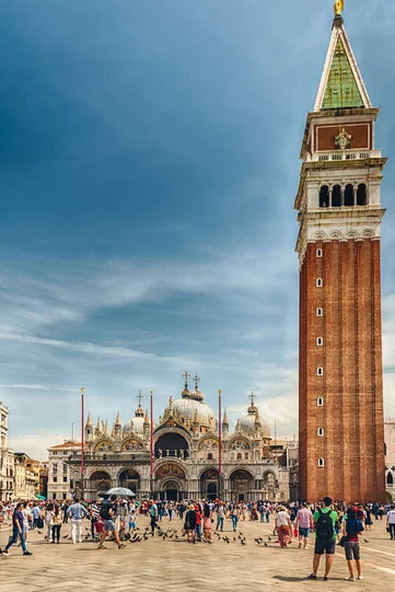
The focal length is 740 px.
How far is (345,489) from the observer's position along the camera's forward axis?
60268mm

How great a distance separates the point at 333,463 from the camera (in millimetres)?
61091

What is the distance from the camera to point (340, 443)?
2413 inches

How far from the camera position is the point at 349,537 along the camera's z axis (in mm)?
15565

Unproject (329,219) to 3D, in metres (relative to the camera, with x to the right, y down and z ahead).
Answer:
(11.67, -6.76, 64.92)

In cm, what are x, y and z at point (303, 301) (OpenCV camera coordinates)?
(988, 50, 6865)

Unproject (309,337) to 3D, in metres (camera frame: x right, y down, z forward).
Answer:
(9.61, 3.57, 63.50)

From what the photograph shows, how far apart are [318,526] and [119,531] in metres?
14.6

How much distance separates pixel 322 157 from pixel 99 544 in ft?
158

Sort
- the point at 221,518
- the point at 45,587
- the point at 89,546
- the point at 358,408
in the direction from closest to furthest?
the point at 45,587 < the point at 89,546 < the point at 221,518 < the point at 358,408

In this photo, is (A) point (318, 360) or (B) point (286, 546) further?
(A) point (318, 360)

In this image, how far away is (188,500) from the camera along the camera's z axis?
78.1 metres

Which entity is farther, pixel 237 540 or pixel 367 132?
pixel 367 132

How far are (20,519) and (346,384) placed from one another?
4410 cm

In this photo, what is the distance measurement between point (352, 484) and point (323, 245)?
20.4 m

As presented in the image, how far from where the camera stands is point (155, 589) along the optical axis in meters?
14.4

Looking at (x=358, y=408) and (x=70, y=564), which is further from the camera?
(x=358, y=408)

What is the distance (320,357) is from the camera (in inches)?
2488

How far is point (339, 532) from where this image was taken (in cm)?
3188

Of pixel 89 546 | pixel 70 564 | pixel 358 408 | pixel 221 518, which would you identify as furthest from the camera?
pixel 358 408

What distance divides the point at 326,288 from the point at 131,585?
51.4 meters

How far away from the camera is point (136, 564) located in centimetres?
1922

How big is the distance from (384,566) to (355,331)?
44867 millimetres
